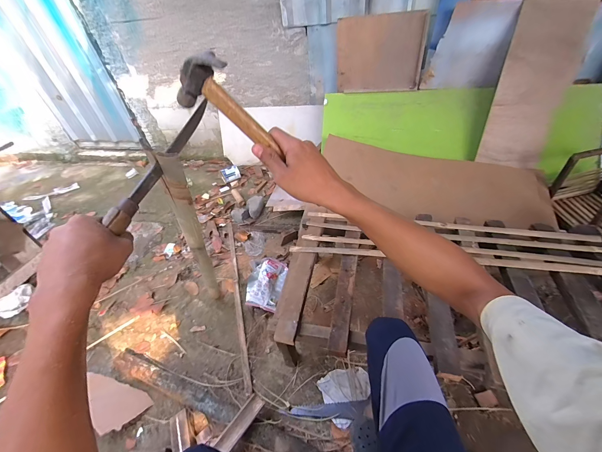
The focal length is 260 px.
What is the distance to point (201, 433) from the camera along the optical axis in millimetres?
896

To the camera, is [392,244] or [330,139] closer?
[392,244]

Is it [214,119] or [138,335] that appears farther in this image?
[214,119]

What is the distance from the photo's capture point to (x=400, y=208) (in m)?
1.59

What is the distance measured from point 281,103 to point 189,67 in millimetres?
1819

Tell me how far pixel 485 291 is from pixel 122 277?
1.72 metres

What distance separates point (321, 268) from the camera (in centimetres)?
136.7

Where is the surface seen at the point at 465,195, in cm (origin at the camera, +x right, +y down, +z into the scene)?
(94.3, -17.4, 147.5)

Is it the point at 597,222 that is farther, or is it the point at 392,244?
the point at 597,222

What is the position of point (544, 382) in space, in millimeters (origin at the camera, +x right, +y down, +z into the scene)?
(228, 147, 241)

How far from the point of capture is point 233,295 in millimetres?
1301

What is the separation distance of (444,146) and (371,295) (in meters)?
1.08

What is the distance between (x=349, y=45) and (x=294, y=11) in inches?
15.40

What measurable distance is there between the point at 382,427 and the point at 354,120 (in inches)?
67.01

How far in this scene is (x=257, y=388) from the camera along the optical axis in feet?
3.24

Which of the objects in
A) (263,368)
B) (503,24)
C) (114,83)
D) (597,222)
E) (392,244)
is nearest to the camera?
(392,244)

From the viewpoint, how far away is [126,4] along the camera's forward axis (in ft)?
5.59

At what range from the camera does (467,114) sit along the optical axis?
1.40m

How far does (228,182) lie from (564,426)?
81.71 inches

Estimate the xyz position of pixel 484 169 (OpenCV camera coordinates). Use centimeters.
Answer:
(102.2, -31.4, 143.2)

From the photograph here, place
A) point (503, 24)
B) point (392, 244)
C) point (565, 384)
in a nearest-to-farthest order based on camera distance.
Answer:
point (565, 384)
point (392, 244)
point (503, 24)

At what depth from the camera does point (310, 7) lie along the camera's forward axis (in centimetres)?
148.3

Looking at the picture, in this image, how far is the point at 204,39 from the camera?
1731mm
